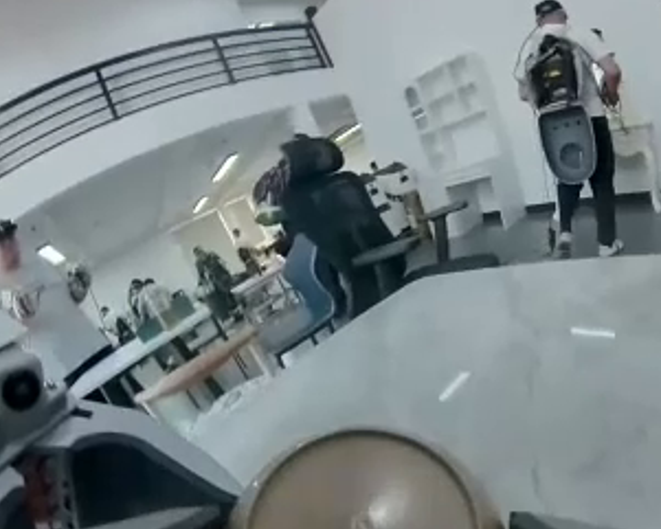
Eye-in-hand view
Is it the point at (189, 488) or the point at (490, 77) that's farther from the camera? The point at (490, 77)
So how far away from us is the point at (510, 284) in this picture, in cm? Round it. About 34 cm
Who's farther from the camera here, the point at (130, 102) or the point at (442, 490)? The point at (130, 102)
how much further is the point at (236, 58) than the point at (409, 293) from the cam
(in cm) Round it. About 374 cm
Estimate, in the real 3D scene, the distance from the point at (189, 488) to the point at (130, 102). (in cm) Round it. About 463 cm
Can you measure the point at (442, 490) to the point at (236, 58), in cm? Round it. About 513 cm
